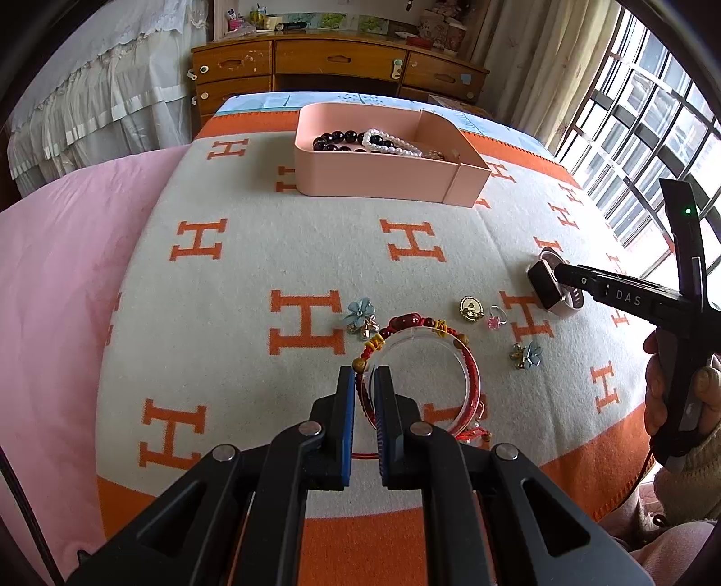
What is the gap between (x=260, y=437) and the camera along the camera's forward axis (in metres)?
0.13

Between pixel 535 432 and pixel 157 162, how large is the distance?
0.74 m

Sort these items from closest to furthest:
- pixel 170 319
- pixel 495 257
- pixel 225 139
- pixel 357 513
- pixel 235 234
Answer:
pixel 357 513 → pixel 170 319 → pixel 235 234 → pixel 495 257 → pixel 225 139

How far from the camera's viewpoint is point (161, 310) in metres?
0.16

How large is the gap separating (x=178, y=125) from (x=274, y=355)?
1.29 meters

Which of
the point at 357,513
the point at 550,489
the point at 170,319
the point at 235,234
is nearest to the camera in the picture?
the point at 550,489

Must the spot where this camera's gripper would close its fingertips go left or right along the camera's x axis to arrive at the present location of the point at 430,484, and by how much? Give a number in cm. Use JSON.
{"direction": "right", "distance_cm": 1.7}

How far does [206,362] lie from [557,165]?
0.63 metres

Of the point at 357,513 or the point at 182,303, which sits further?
the point at 182,303

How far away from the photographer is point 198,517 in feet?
0.13

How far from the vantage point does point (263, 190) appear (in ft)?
0.74

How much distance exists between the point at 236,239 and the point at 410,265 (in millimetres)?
134

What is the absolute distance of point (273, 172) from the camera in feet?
0.79

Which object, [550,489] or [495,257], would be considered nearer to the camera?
[550,489]

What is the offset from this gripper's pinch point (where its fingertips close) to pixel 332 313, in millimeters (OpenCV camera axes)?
(-16, -30, 44)

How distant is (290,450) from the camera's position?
0.204ft

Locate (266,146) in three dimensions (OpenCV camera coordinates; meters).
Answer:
(-0.104, -0.179, 0.264)

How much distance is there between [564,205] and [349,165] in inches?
13.17

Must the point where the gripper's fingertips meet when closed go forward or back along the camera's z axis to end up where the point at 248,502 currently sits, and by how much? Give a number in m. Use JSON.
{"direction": "back", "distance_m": 0.074}

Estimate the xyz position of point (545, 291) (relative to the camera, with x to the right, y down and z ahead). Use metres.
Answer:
(0.160, -0.012, 0.198)

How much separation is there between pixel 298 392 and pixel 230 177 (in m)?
0.21

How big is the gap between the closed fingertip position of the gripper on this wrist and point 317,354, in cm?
3.9

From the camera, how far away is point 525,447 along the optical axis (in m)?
0.14

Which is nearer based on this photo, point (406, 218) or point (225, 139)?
point (406, 218)

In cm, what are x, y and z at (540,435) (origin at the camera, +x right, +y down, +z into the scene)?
(12.8, 9.1, 14.8)

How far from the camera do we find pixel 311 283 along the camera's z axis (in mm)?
184

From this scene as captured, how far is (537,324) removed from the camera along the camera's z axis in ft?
0.63
